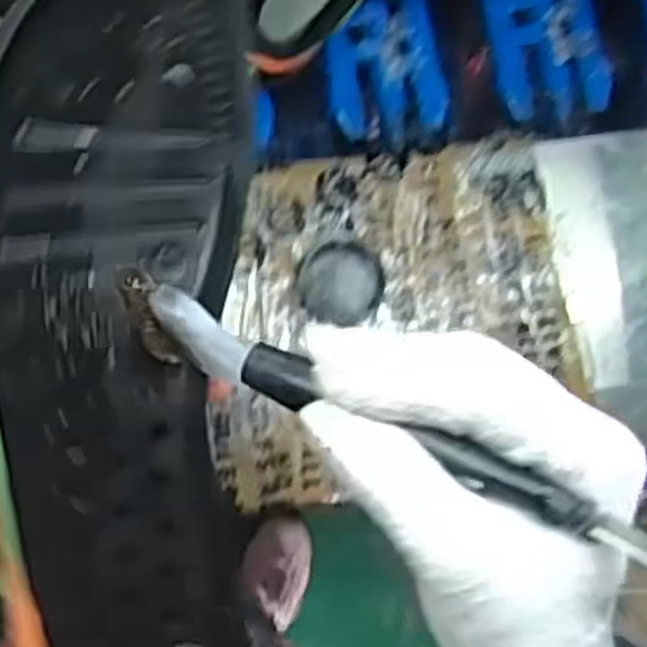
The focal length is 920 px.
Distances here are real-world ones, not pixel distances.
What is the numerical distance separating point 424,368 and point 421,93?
49.3cm

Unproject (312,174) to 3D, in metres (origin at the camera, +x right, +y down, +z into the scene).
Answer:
(-0.009, -0.108, 0.668)

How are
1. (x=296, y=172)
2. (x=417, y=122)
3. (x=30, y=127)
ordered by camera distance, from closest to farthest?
(x=30, y=127), (x=296, y=172), (x=417, y=122)

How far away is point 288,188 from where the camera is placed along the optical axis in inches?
26.03

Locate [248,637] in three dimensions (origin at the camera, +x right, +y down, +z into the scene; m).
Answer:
(-0.052, 0.214, 0.624)

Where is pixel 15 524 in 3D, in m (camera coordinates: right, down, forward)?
(-0.108, 0.070, 0.314)

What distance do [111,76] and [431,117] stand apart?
46.9cm

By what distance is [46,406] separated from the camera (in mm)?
320

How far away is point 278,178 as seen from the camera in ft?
2.167

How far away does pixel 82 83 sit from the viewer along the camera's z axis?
0.305 meters

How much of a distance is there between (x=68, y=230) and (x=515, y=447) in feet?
0.549

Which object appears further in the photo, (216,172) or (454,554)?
(216,172)

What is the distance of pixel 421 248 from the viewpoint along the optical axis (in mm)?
683

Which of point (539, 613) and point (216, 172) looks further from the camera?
point (216, 172)

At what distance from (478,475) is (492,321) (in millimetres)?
420

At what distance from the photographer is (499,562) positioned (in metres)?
0.274

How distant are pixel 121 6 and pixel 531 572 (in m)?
0.220

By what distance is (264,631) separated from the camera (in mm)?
647

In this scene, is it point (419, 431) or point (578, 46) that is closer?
point (419, 431)

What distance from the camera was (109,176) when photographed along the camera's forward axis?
321mm

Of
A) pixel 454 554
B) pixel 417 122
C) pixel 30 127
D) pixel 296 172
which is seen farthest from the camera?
pixel 417 122

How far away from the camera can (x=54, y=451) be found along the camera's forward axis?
321mm

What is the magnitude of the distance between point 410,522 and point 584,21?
0.616 meters
